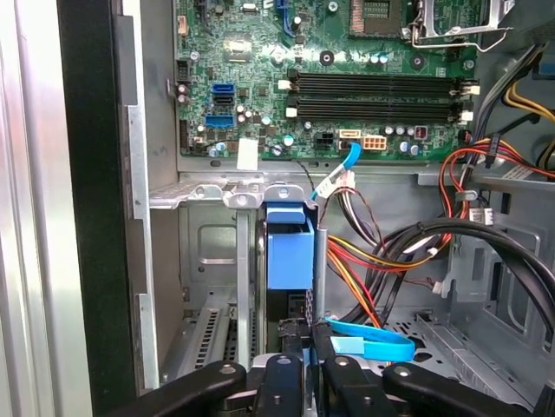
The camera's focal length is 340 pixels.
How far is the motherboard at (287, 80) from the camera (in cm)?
27.4
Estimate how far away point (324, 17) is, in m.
0.27
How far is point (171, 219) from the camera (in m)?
0.28
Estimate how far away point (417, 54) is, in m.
0.28
